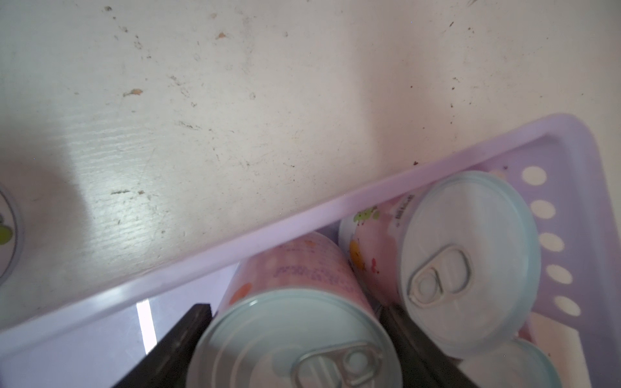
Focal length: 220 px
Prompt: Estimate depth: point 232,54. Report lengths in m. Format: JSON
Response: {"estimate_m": 0.143}

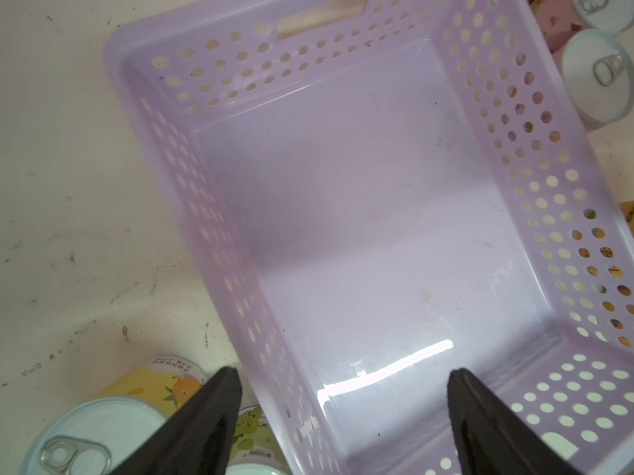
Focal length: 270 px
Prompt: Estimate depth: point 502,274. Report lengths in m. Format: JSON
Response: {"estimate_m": 0.235}

